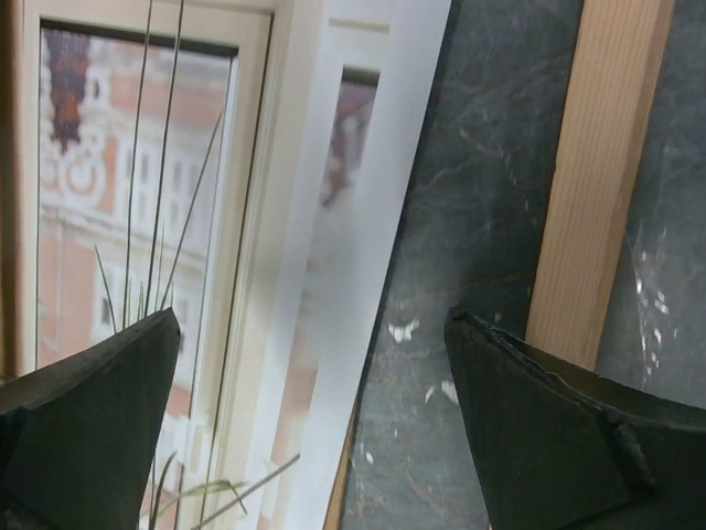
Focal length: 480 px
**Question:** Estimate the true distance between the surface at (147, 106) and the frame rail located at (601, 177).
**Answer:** About 0.157 meters.

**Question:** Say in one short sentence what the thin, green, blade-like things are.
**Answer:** They are blades of grass or thin plant leaves.

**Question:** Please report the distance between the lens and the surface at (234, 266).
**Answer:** I'd estimate 0.178 meters.

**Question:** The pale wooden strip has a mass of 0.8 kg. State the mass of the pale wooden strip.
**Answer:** 0.8 kg

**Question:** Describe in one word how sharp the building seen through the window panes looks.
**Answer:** Blurry

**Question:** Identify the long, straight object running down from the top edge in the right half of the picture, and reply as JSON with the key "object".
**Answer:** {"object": "wooden strip"}

